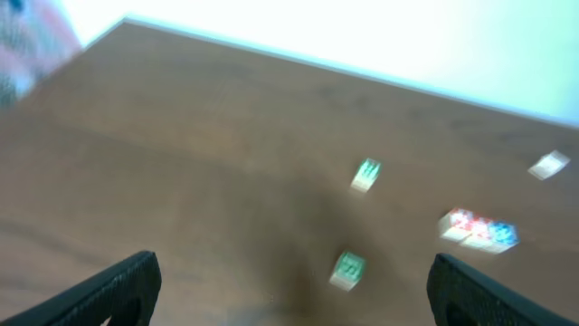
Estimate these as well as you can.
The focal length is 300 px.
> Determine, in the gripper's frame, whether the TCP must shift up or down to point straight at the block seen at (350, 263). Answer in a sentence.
It's down.
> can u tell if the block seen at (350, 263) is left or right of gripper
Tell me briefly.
Right!
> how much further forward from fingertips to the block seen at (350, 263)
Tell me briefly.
The block seen at (350, 263): 20.5 centimeters.
